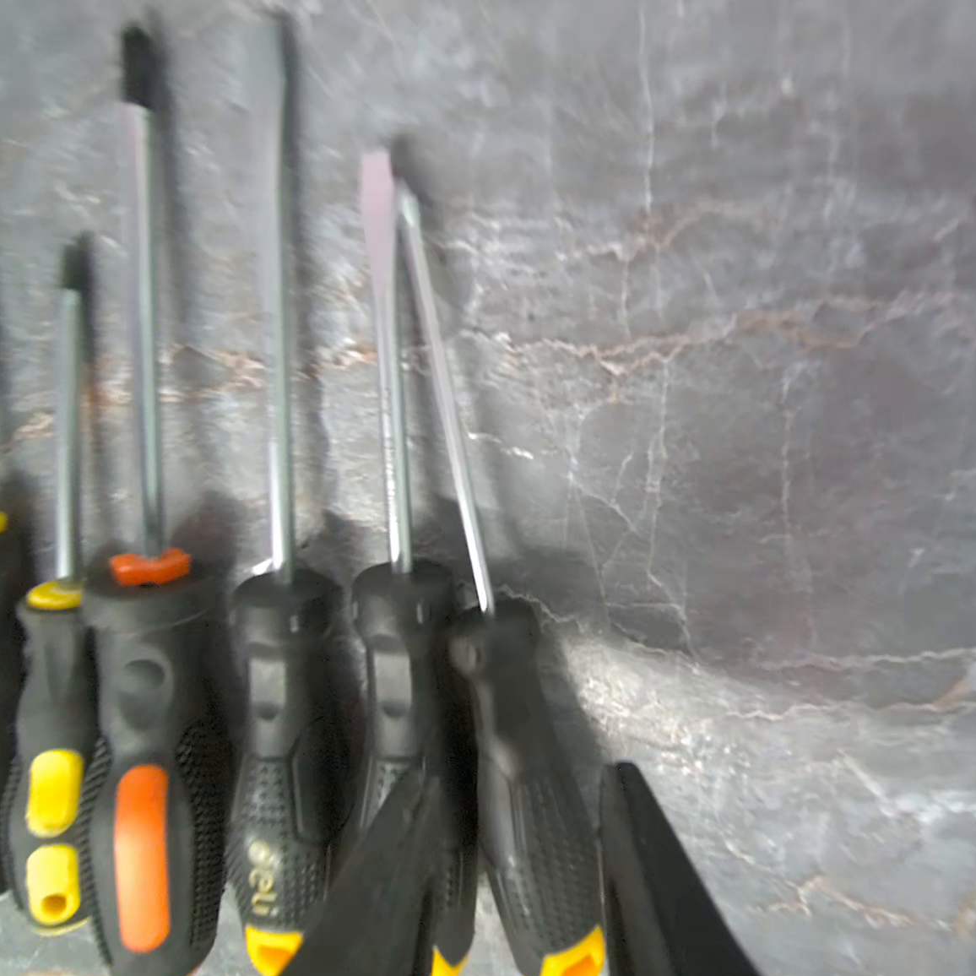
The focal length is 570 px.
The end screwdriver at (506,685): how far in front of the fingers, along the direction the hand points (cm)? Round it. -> 2
